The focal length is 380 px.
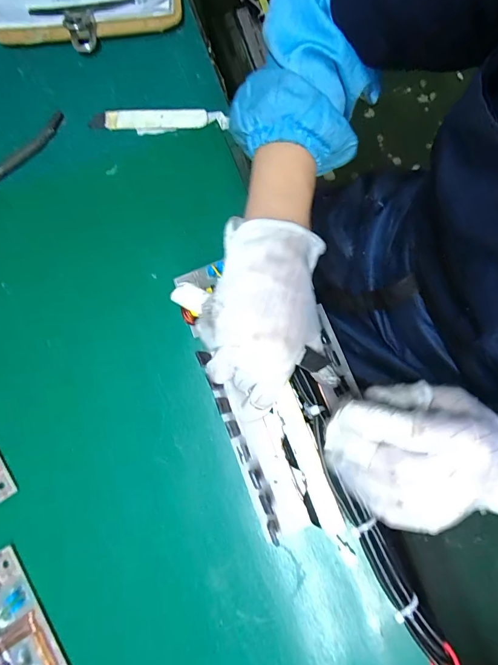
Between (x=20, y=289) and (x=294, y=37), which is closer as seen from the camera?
(x=294, y=37)

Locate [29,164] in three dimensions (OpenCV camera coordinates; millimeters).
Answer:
(-234, -185, 452)

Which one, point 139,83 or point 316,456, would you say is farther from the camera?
point 139,83

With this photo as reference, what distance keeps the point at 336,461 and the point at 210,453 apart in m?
0.16

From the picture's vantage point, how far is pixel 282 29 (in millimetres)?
278

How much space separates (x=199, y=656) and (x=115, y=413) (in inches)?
8.60

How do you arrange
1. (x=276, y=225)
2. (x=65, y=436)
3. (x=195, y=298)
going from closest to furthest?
(x=276, y=225) → (x=195, y=298) → (x=65, y=436)

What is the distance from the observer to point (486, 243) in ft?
0.70

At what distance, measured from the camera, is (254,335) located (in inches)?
10.59

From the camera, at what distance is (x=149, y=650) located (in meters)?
0.35

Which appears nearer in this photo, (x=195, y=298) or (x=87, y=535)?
(x=195, y=298)

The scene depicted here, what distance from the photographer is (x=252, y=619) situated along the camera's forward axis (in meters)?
0.34

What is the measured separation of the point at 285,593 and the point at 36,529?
9.03 inches

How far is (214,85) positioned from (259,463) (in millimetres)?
427

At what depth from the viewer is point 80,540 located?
372mm

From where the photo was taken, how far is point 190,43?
0.45 metres

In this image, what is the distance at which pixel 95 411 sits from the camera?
1.275 ft

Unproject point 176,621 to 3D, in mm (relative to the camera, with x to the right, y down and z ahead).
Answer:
(-57, 247, 348)

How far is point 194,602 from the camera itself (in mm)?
348

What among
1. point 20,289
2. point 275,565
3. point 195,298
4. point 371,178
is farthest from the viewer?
point 371,178

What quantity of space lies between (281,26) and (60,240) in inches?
11.82

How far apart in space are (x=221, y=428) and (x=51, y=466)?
15.7cm

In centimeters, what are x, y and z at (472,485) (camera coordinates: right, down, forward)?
(13.4, 9.1, 21.1)
